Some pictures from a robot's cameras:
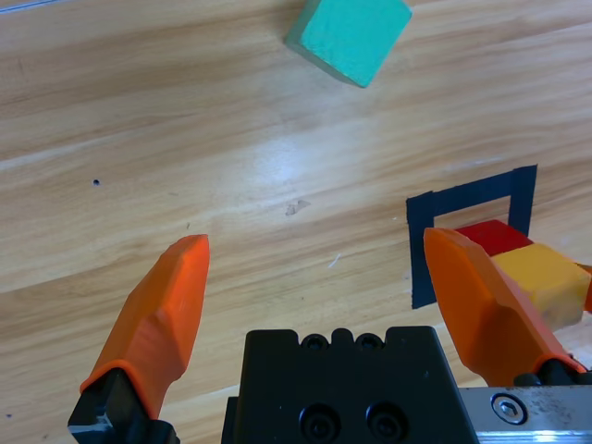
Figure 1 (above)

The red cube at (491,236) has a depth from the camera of 0.26 m.
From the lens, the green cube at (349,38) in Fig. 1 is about 0.16 m away.
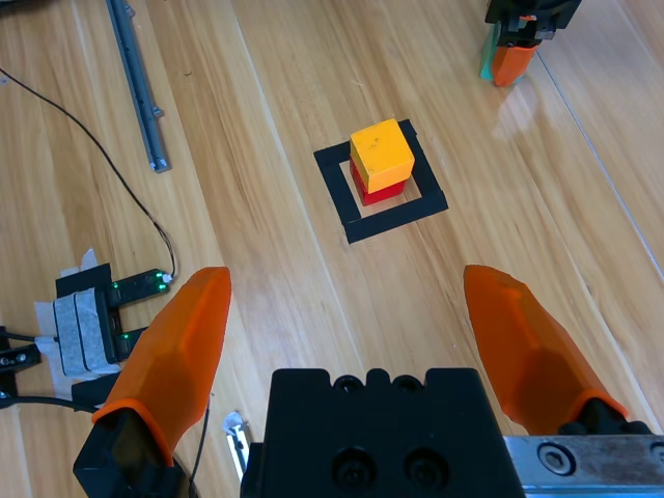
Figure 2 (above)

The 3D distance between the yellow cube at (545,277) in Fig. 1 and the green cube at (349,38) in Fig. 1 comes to 0.18 m.
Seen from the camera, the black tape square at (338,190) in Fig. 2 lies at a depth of 0.40 m.
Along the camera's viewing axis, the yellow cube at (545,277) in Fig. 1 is 0.21 m out.
